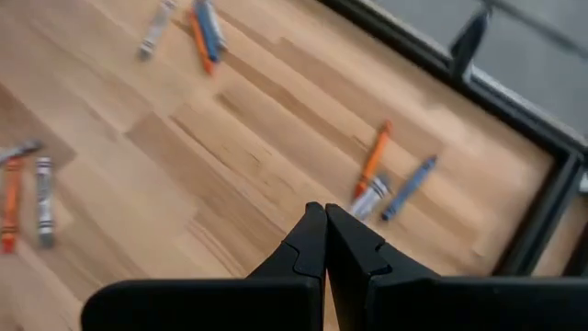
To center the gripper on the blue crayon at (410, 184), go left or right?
right
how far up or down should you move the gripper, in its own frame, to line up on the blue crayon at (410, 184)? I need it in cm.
down 7.0
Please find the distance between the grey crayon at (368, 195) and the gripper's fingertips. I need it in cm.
20.3
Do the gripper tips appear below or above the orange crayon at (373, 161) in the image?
below
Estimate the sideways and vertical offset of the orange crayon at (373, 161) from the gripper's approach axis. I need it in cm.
right 6.6 / down 4.8
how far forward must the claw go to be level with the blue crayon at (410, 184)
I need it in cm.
18.5
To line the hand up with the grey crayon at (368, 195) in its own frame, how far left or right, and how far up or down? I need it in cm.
right 6.0 / down 7.9
